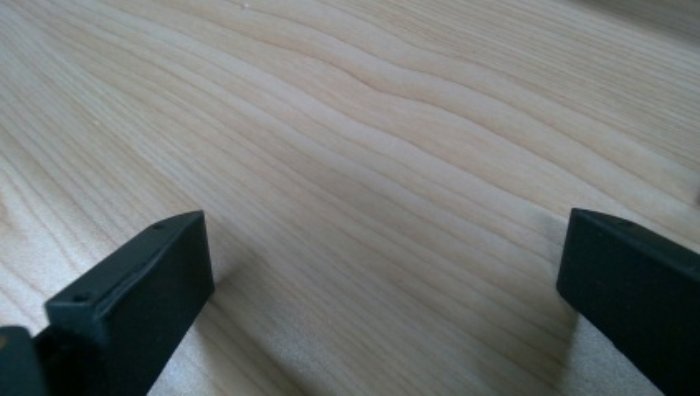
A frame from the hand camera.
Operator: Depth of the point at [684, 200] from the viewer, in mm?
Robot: 118 mm
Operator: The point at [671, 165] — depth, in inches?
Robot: 4.9 in
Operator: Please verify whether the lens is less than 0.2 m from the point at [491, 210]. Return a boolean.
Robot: true
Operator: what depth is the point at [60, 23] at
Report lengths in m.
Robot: 0.160 m
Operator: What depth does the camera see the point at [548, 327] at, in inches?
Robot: 3.9 in
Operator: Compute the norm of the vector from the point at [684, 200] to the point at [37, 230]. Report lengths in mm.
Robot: 211 mm
